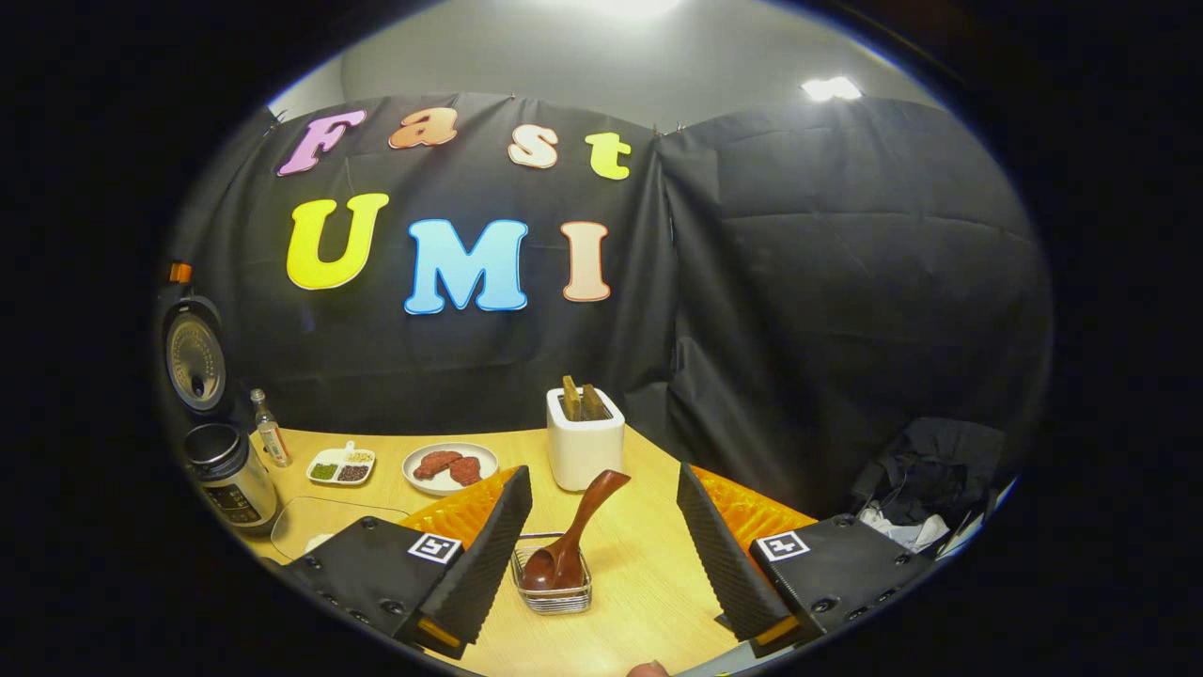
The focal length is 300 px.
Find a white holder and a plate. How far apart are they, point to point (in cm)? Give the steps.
White holder: at (583, 440), depth ≈ 47.1 cm
Plate: at (440, 485), depth ≈ 45.2 cm
Offset in the image plane ≈ 30.3 cm
Depth offset = 47.1 - 45.2 = 1.9 cm
Distance = sqrt(offset in the image plane^2 + depth offset^2) = sqrt(30.3^2 + 1.9^2) = 30.4 cm
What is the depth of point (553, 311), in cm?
92.2
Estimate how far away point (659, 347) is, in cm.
107.4
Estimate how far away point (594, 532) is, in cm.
38.1
